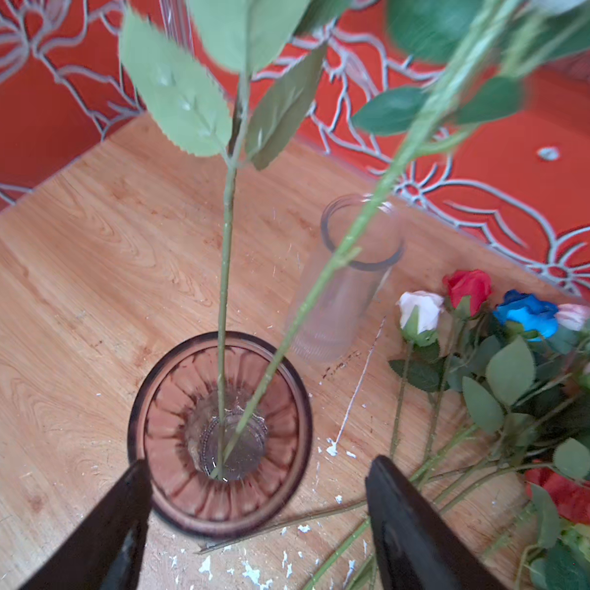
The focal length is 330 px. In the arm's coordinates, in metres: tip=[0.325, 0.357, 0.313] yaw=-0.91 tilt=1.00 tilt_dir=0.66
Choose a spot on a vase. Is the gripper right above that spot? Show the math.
Vase: pixel (215, 509)
Going straight down, the gripper lands at: (259, 483)
Gap right in the picture ~ -0.022 m
Gap up in the picture ~ -0.011 m
Picture right, in the arm's axes = (cos(yaw), sin(yaw)) = (cos(-0.91), sin(-0.91)) = (0.614, -0.790)
Picture up, in the arm's axes = (-sin(yaw), cos(yaw)) = (0.790, 0.614)
Move = gap right * picture right + gap up * picture up = -0.022 * (0.614, -0.790) + (-0.011) * (0.790, 0.614) = (-0.022, 0.011) m
Target = tip + move = (0.325, 0.357) + (-0.022, 0.011) = (0.303, 0.368) m
Distance to move = sqrt((-0.022)**2 + 0.011**2) = 0.025 m
Lined up (within 0.02 m)? 0.025 >= 0.02, so no
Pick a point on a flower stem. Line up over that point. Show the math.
Flower stem: pixel (395, 435)
Going straight down, the gripper lands at: (259, 483)
Gap right in the picture ~ 0.153 m
Gap up in the picture ~ 0.047 m
Picture right, in the arm's axes = (cos(yaw), sin(yaw)) = (cos(-0.91), sin(-0.91)) = (0.614, -0.790)
Picture up, in the arm's axes = (-sin(yaw), cos(yaw)) = (0.790, 0.614)
Move = gap right * picture right + gap up * picture up = 0.153 * (0.614, -0.790) + 0.047 * (0.790, 0.614) = (0.131, -0.092) m
Target = tip + move = (0.325, 0.357) + (0.131, -0.092) = (0.456, 0.265) m
Distance to move = sqrt(0.131**2 + (-0.092)**2) = 0.160 m
Lined up already (within 0.02 m)? 0.160 >= 0.02, so no
